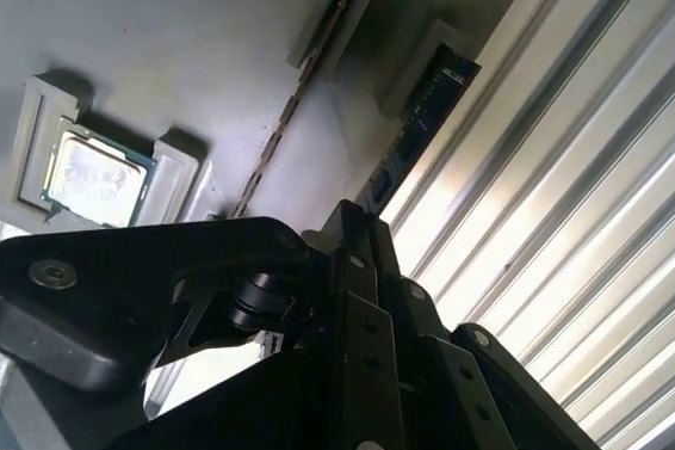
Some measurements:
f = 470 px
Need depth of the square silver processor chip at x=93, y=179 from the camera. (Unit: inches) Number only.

7.1

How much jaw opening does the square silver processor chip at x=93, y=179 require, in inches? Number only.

1.4

